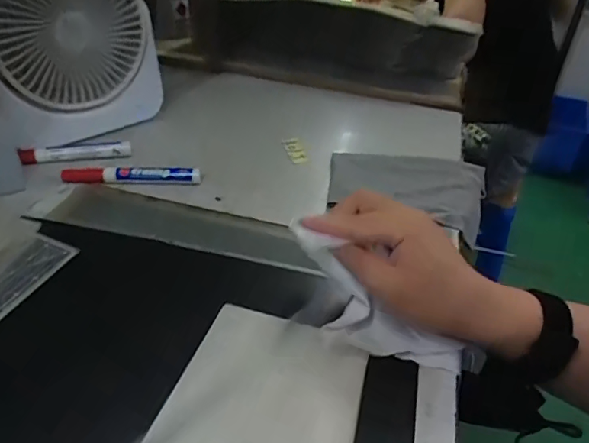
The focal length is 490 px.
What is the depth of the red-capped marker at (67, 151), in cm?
53.9
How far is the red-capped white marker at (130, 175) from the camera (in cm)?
51.2
